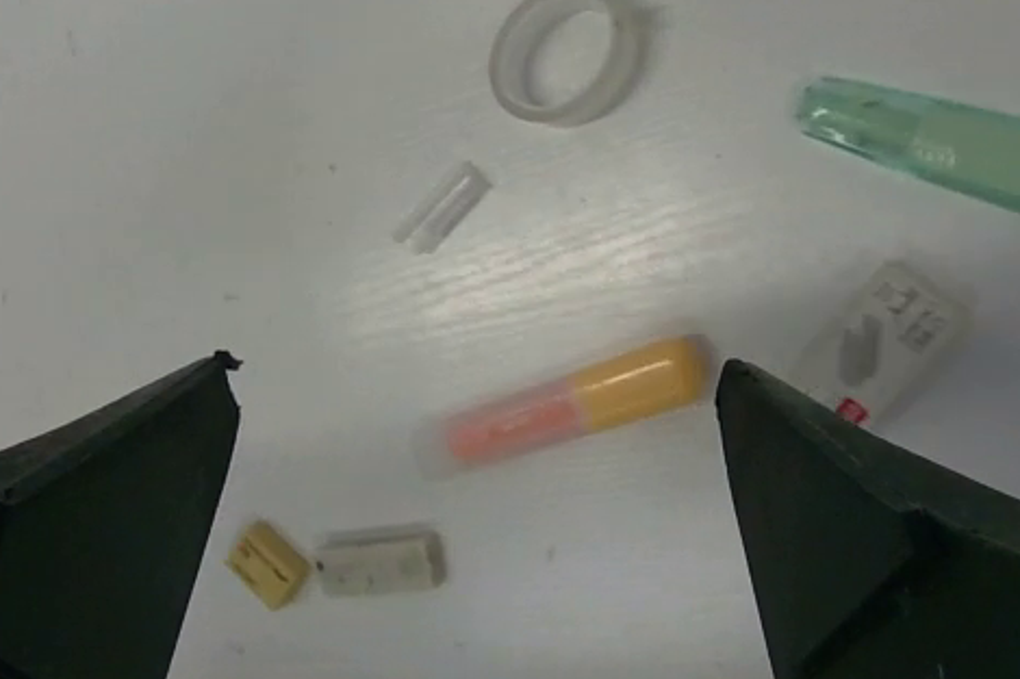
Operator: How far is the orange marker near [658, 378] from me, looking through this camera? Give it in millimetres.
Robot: 295 mm
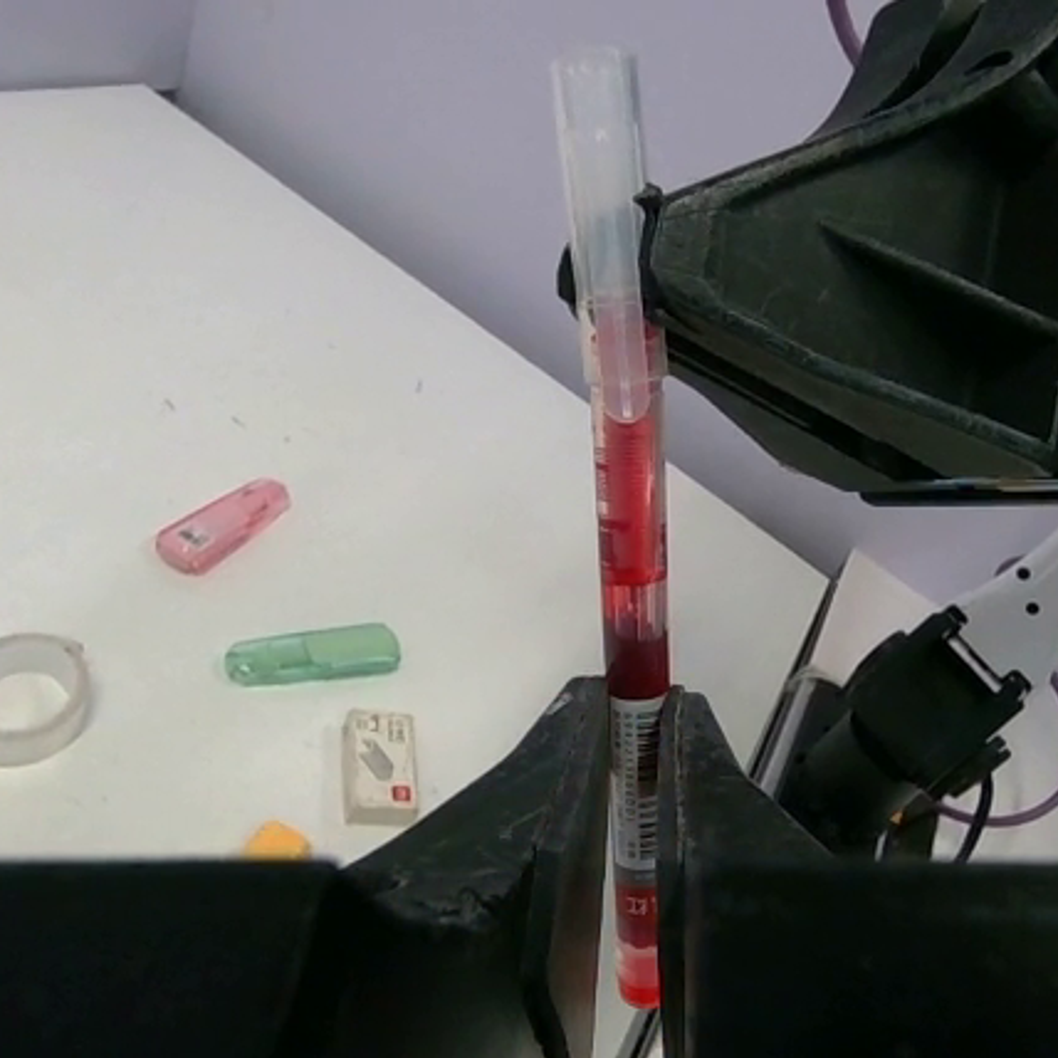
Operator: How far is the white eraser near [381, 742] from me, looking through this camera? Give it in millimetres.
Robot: 456 mm
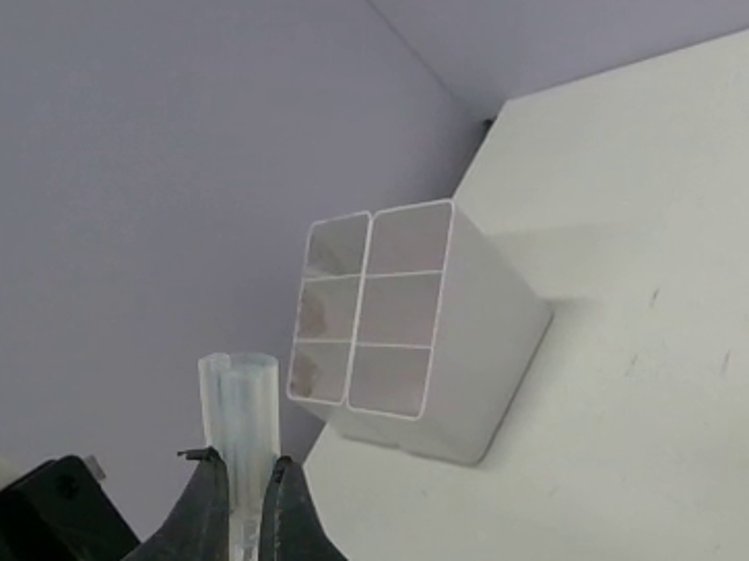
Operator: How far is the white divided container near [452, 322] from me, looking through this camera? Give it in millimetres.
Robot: 573 mm
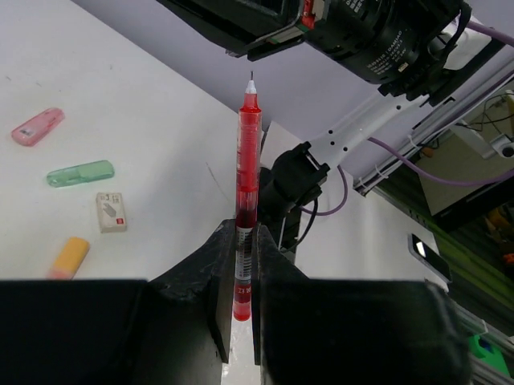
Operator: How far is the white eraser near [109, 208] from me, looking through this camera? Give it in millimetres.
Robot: 411 mm
